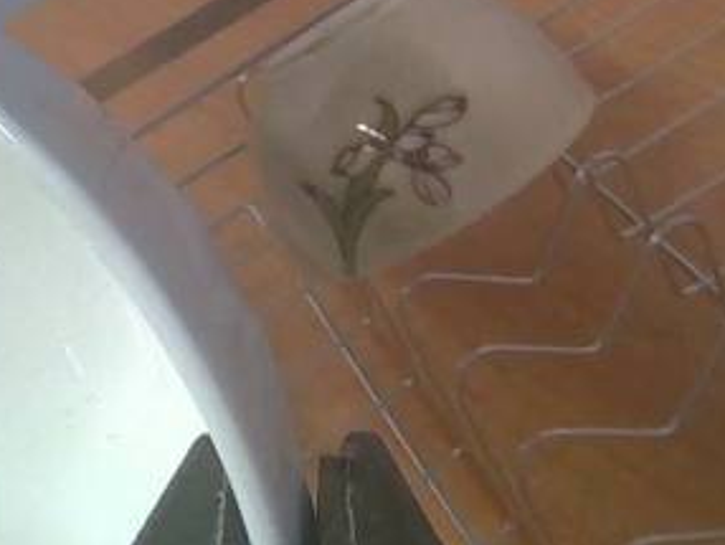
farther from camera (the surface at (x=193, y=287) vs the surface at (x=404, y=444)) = surface at (x=404, y=444)
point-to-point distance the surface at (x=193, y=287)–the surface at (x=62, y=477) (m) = 0.057
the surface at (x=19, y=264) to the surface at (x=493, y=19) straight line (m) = 0.210
